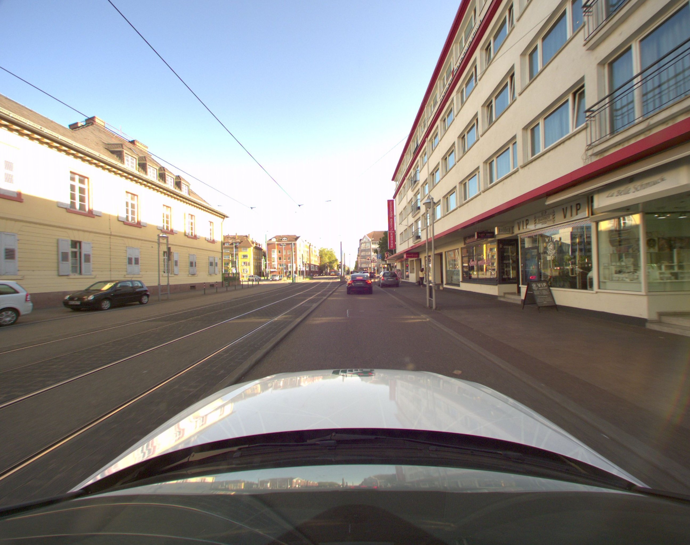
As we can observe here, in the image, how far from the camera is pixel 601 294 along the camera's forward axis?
6.95 metres

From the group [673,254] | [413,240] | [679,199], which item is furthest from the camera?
[413,240]

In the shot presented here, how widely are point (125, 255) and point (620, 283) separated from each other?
84.9ft

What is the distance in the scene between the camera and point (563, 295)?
8227 millimetres

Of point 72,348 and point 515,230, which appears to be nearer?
point 72,348

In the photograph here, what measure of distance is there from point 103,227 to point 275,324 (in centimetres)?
1762

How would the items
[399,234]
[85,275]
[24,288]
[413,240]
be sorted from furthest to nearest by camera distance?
[399,234]
[413,240]
[85,275]
[24,288]

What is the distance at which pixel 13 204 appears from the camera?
1249 cm

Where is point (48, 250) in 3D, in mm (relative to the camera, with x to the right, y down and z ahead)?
(-16217, -1098, 13873)

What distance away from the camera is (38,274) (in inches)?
531

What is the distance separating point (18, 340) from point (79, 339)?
7.79 feet

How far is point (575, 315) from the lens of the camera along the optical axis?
7.61 metres

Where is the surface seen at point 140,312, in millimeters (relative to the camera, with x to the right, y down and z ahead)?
(-9643, 1867, 11907)

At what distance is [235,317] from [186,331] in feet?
7.44

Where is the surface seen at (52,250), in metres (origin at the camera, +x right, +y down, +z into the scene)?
(-16.21, -1.10, 14.05)

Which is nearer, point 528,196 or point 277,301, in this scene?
point 528,196

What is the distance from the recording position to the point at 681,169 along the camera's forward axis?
4.34 meters

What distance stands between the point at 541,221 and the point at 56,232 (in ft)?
77.0

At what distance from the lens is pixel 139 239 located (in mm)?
19810

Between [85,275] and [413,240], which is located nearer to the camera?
[85,275]

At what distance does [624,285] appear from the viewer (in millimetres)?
6390

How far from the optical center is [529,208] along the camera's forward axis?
8538mm

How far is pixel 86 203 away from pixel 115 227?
2.09m
